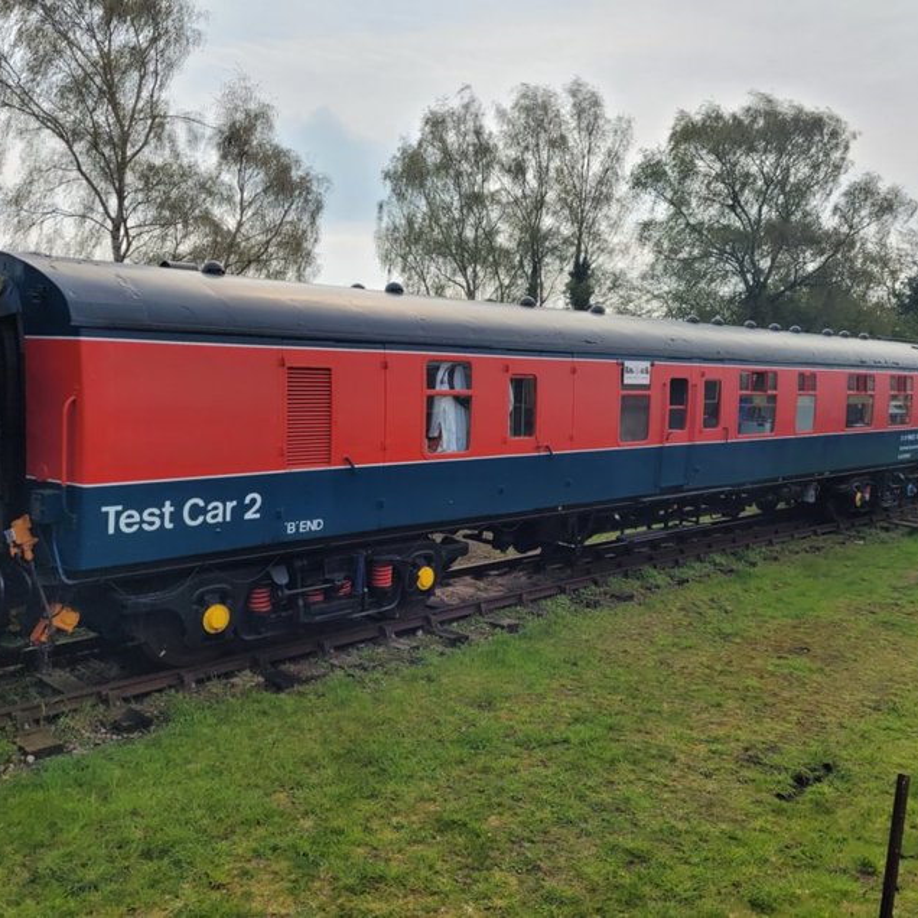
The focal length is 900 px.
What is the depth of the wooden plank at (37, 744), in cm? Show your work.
Endpoints: (18, 749), (63, 741)
Physical size ≈ 33.9 cm
Size in the image = √((63 - 18)² + (749 - 741)²) = 46 px
Depth = focal length · physical size / size in the image = 900 · 33.9 / 46 = 663.3 cm
